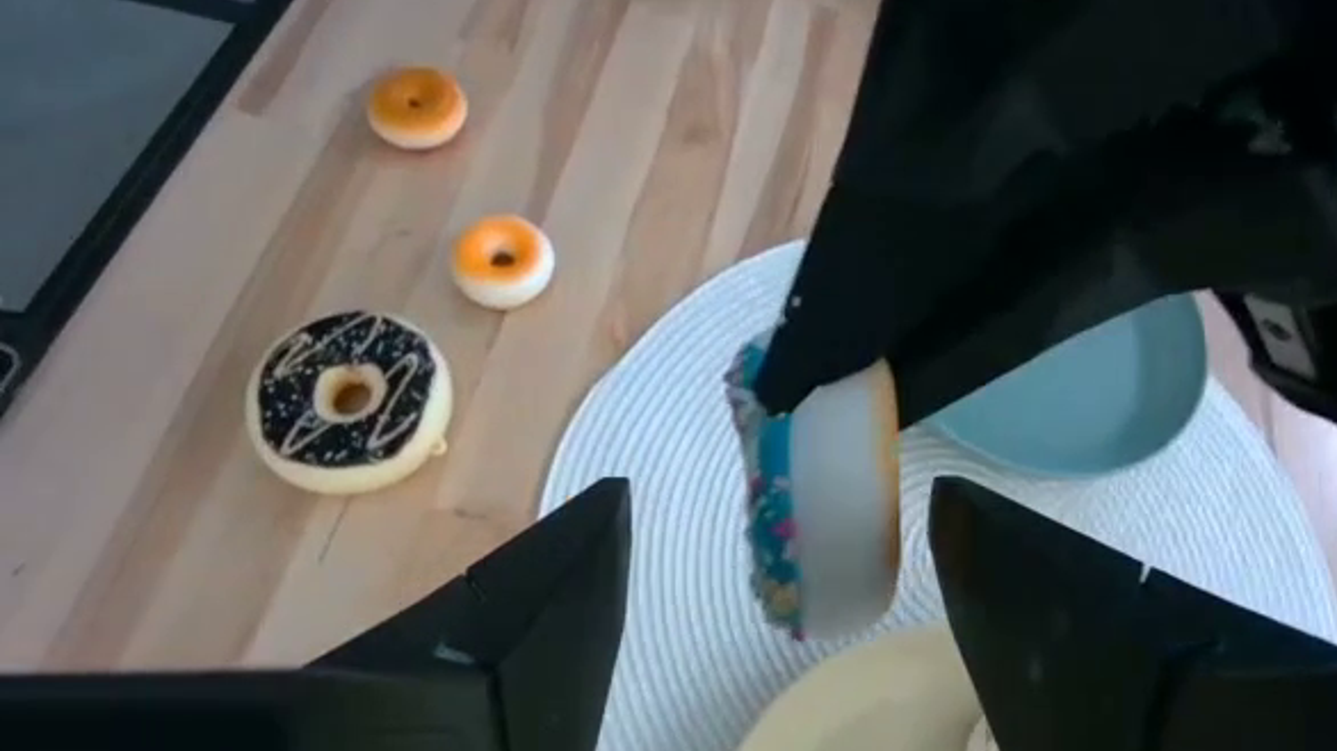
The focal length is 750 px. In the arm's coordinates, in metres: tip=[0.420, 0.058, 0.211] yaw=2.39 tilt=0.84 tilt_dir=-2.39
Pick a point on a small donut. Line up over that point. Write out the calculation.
Small donut: at (347, 414)
Where the gripper would land: (797, 522)
Error right in the picture ≈ -0.156 m
Error up in the picture ≈ 0.101 m
Picture right, in the arm's axes = (cos(yaw), sin(yaw)) = (cos(2.39), sin(2.39)) = (-0.731, 0.683)
Picture up, in the arm's axes = (-sin(yaw), cos(yaw)) = (-0.683, -0.731)
Move = error right × picture right + error up × picture up = -0.156 × (-0.731, 0.683) + 0.101 × (-0.683, -0.731) = (0.045, -0.180) m
Goal = tip + move = (0.420, 0.058) + (0.045, -0.180) = (0.465, -0.122) m
Length of the move = √(0.045² + (-0.180)²) = 0.186 m
Lined up before the move (within 0.02 m)? 0.186 ≥ 0.02, so no
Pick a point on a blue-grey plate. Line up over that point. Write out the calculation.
Blue-grey plate: at (1087, 409)
Where the gripper would land: (797, 522)
Error right in the picture ≈ 0.187 m
Error up in the picture ≈ 0.132 m
Picture right, in the arm's axes = (cos(yaw), sin(yaw)) = (cos(2.39), sin(2.39)) = (-0.731, 0.683)
Picture up, in the arm's axes = (-sin(yaw), cos(yaw)) = (-0.683, -0.731)
Move = error right × picture right + error up × picture up = 0.187 × (-0.731, 0.683) + 0.132 × (-0.683, -0.731) = (-0.227, 0.031) m
Goal = tip + move = (0.420, 0.058) + (-0.227, 0.031) = (0.193, 0.089) m
Length of the move = √((-0.227)² + 0.031²) = 0.229 m
Lined up before the move (within 0.02 m)? 0.229 ≥ 0.02, so no
